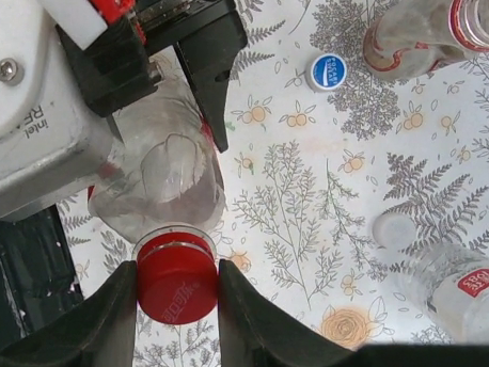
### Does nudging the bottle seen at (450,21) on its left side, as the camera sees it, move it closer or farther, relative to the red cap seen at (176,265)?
farther

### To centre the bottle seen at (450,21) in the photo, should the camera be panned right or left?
right

